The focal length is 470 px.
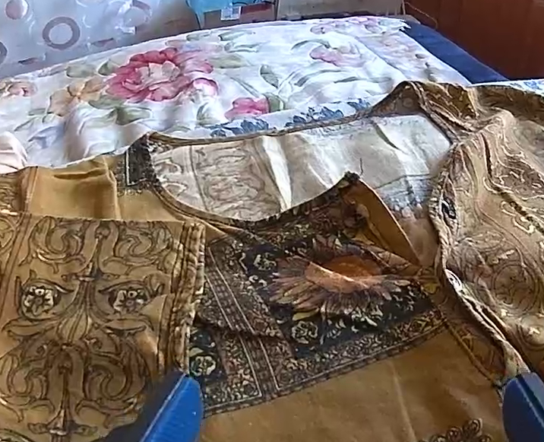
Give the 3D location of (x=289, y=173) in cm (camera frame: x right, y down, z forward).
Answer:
(1.0, -2.6, 26.1)

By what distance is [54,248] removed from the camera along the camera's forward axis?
8.10 inches

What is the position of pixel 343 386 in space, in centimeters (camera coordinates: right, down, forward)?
(2.5, 6.1, 16.3)

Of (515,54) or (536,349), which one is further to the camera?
(515,54)

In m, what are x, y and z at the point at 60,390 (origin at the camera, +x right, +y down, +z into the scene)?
(-0.086, 0.064, 0.163)

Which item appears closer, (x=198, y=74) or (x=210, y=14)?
(x=198, y=74)

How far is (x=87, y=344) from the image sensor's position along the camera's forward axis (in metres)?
0.172

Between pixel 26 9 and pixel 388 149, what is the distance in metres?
1.850

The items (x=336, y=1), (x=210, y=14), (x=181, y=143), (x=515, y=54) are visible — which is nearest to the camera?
(x=181, y=143)

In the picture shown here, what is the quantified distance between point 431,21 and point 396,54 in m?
1.024

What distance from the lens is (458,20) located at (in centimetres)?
172.7

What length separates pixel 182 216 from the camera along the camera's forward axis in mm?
237

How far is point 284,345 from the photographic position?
17.8cm

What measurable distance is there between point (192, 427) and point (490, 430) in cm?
10.2

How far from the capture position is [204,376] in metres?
0.169

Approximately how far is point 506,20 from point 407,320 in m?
1.710

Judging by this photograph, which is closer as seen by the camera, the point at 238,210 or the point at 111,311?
the point at 111,311

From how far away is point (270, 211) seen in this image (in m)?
0.239

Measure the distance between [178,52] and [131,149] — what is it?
94.9 centimetres

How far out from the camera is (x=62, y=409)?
0.158m

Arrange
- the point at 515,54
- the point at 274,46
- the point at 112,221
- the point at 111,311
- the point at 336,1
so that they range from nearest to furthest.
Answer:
1. the point at 111,311
2. the point at 112,221
3. the point at 274,46
4. the point at 515,54
5. the point at 336,1

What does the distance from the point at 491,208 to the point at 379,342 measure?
0.108 meters

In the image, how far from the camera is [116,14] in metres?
1.703
